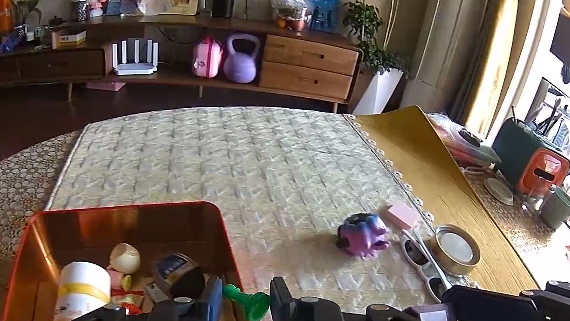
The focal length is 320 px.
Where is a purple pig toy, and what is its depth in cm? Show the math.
Location: (361, 236)
Edge pixels: (363, 213), (363, 258)
Size in the image = 258 - 213 = 45 px
Real size: about 4.9 cm
Distance from the camera = focal length * real size / size in the image = 320 * 4.9 / 45 = 34.8 cm
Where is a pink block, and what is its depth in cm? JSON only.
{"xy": [404, 217], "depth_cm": 40.4}
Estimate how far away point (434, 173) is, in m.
0.54
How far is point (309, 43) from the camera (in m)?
1.46
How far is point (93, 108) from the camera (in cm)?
156.6
